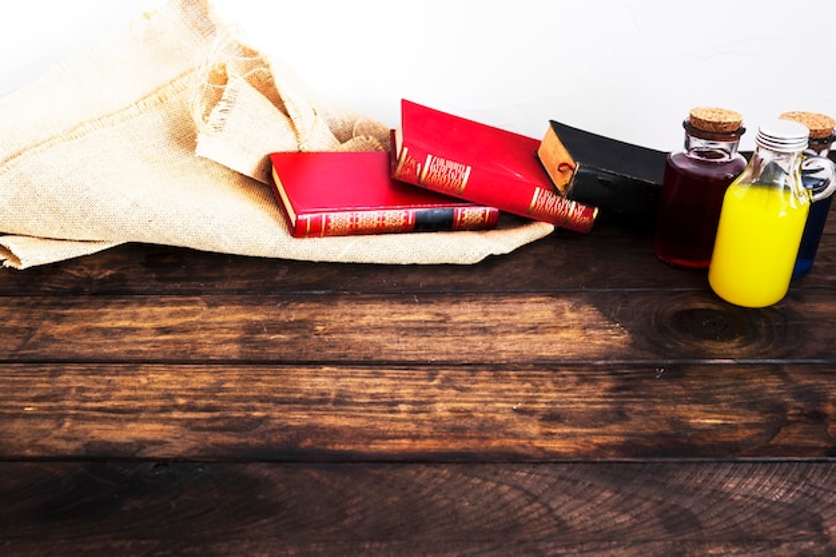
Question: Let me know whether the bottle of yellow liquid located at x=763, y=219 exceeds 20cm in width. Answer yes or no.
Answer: No

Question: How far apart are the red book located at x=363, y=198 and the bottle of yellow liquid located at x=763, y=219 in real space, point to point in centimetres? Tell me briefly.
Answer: About 33.3cm apart.

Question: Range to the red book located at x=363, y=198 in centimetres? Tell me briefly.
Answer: 121.0cm from the camera.

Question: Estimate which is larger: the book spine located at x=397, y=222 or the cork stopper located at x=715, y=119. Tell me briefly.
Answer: The book spine is physically larger.

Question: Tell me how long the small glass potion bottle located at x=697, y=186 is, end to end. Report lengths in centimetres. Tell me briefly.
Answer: I make the small glass potion bottle located at x=697, y=186 about 13.3cm.

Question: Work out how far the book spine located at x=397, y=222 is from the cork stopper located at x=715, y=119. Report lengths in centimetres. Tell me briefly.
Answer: Around 27.7cm, point to point.

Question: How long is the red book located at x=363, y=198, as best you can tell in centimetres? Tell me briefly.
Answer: 19.5cm, roughly.

